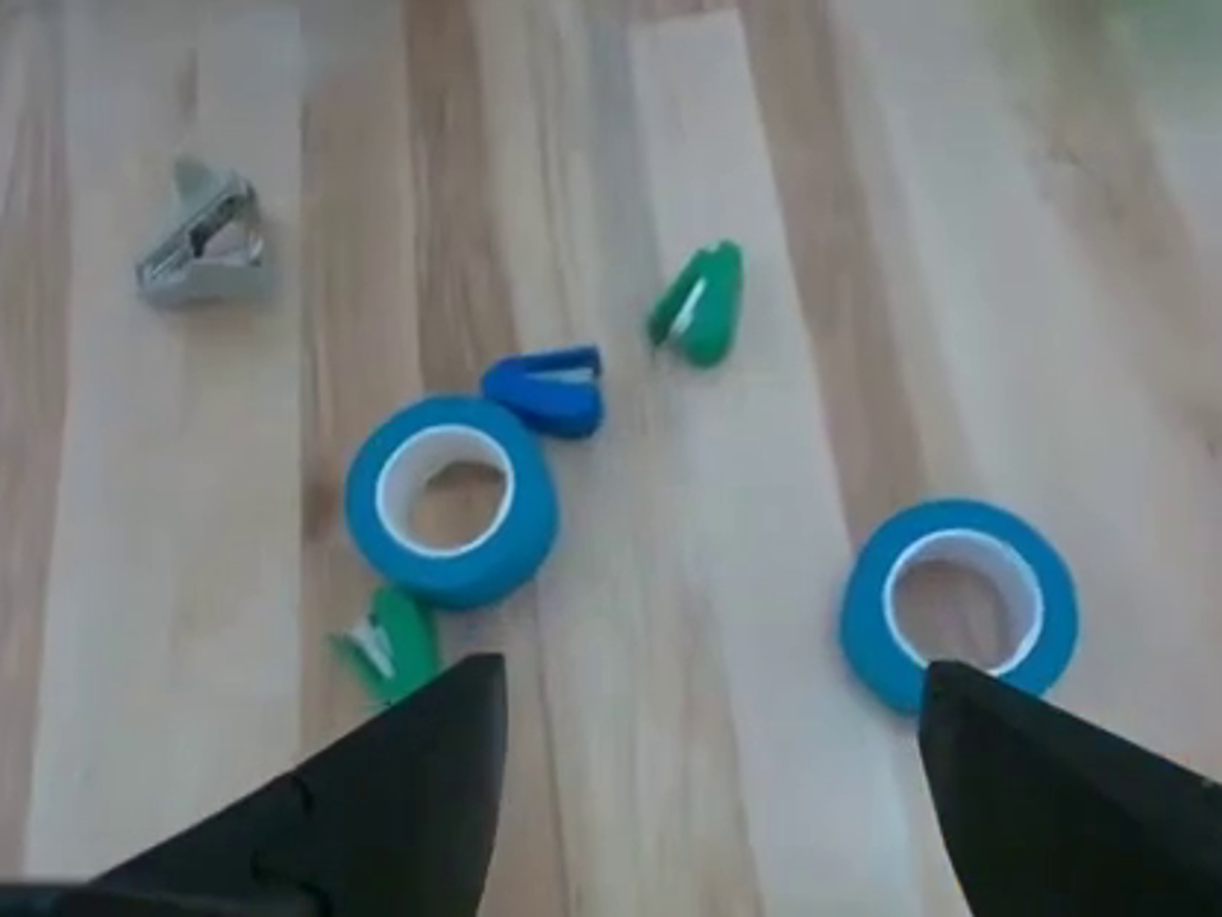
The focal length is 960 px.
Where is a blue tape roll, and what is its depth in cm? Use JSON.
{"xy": [445, 430], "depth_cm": 29.3}
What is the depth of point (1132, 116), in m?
0.333
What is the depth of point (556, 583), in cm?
29.9
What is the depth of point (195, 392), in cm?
33.6
